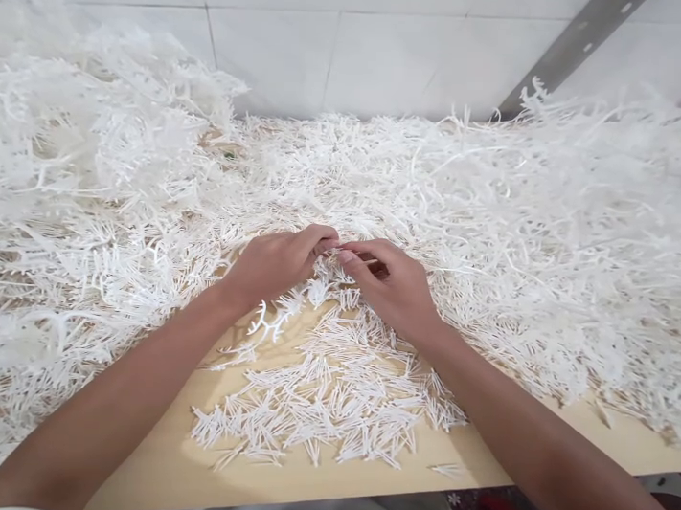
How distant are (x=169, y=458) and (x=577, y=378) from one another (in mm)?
407

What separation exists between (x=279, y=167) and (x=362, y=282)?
234 millimetres

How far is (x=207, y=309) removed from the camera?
258mm

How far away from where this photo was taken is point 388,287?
0.29 metres

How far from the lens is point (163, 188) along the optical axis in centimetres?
25.1

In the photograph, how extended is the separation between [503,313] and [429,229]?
14.5 centimetres

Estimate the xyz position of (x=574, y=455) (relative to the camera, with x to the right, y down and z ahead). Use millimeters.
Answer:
(173, 201, 248)

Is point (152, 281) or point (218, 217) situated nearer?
point (152, 281)

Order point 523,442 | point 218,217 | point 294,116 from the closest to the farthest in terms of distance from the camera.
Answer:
point 523,442 < point 218,217 < point 294,116

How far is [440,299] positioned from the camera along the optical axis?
14.08 inches

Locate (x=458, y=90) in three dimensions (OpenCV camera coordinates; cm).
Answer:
(16.3, -31.4, 50.8)

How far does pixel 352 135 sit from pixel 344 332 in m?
0.37

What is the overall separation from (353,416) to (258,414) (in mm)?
88

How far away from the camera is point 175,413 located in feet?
0.79

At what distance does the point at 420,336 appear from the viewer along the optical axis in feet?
0.94

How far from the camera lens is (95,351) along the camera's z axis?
22.6 centimetres

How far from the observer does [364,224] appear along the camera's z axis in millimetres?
380

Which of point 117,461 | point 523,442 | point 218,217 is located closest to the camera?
point 117,461

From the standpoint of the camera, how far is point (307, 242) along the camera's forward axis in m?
0.27

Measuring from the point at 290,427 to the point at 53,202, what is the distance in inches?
13.00

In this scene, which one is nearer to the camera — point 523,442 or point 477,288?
point 523,442

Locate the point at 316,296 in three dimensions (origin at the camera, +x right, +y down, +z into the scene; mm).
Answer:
(-25, 55, 297)

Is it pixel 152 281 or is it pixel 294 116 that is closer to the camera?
pixel 152 281
